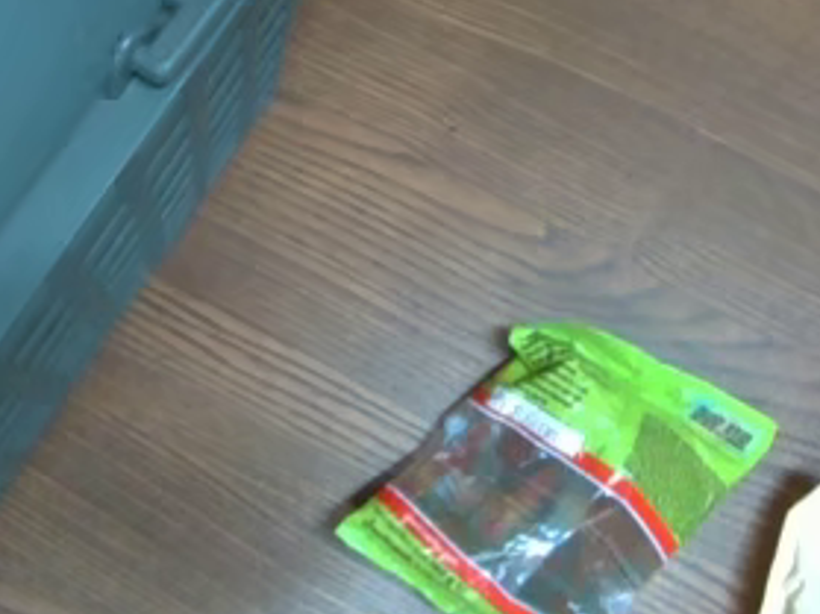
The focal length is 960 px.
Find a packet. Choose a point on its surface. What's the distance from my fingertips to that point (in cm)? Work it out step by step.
Where the fingertips would meet: at (345, 593), depth ≈ 9.5 cm
Packet: at (574, 468), depth ≈ 44.0 cm
Ahead = object depth − fingertip depth = 44.0 − 9.5 = 34.5 cm
Right of the fingertips ≈ 10.2 cm
Down from the fingertips ≈ 6.4 cm
Distance = √(ahead² + right² + down²) = √(34.5² + 10.2² + 6.4²) = 36.5 cm
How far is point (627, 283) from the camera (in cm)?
50.7
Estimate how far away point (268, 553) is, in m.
0.467
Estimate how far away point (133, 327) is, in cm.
48.8
